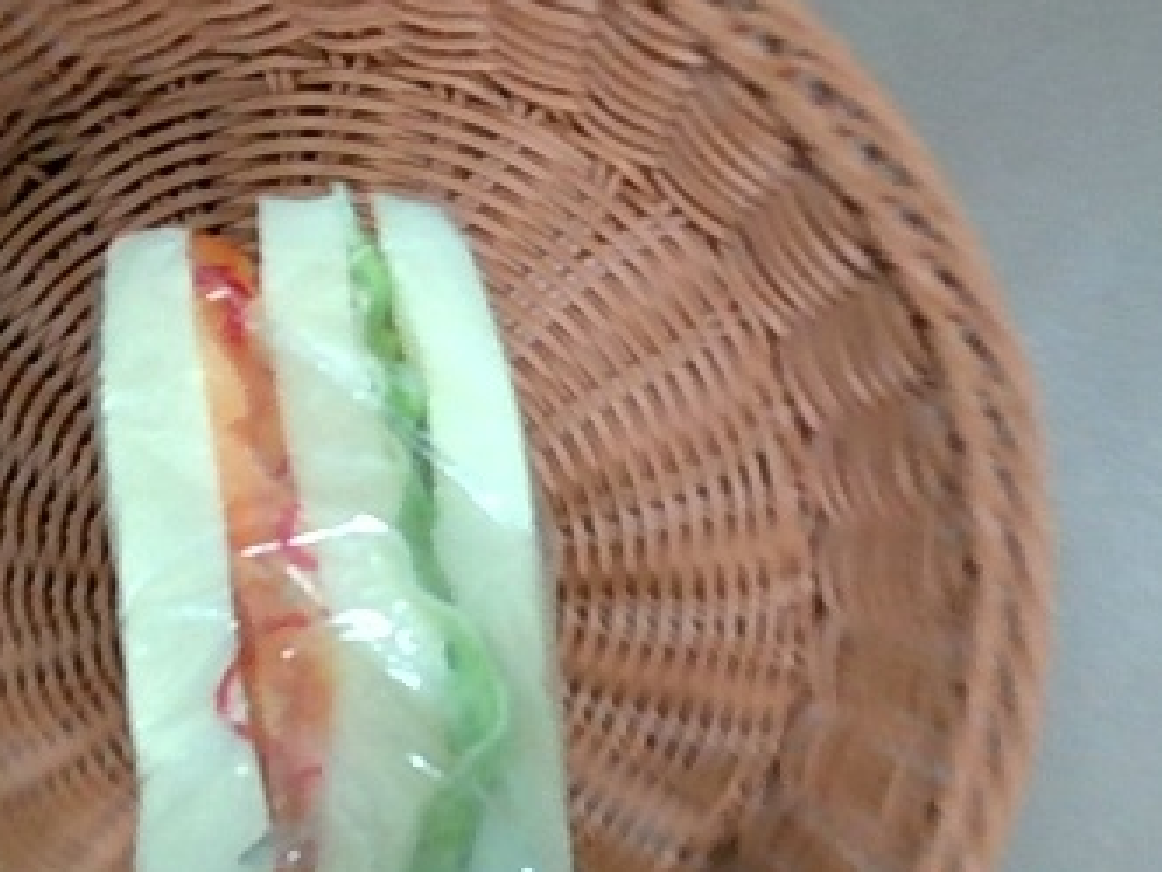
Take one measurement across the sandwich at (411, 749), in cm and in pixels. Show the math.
True size ≈ 3.8 cm
Endpoints: (138, 767), (561, 740)
Apparent size = √((561 − 138)² + (767 − 740)²) = 424 px
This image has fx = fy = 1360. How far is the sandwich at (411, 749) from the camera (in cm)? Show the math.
Distance from the camera = focal length × true size ÷ apparent size = 1360 × 3.8 ÷ 424 = 12.2 cm
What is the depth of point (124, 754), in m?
0.300
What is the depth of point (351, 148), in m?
0.278
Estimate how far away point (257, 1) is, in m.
0.264
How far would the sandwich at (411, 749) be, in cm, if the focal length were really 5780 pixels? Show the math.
Distance from the camera = focal length × true size ÷ apparent size = 5780 × 3.8 ÷ 424 = 51.8 cm
